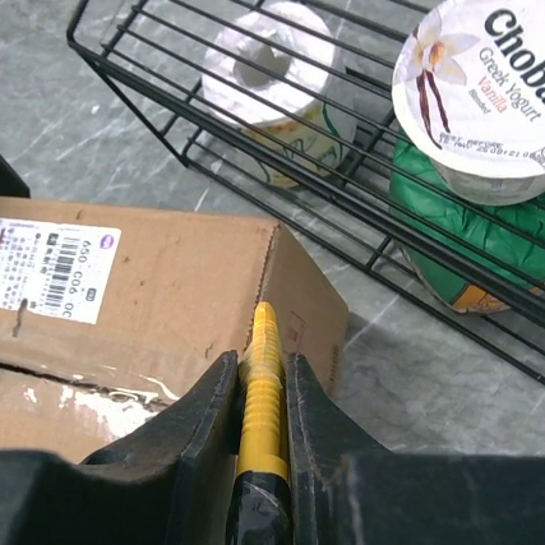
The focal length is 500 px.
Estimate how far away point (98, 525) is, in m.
0.044
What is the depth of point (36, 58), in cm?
59.6
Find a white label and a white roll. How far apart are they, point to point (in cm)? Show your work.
White label: at (47, 264), depth ≈ 26.3 cm
White roll: at (229, 101), depth ≈ 34.7 cm
Gap across the image ≈ 14.8 cm
Depth gap = 34.7 − 26.3 = 8.4 cm
Total distance = √(gap across the image² + depth gap²) = √(14.8² + 8.4²) = 17.0 cm
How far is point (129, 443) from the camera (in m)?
0.082
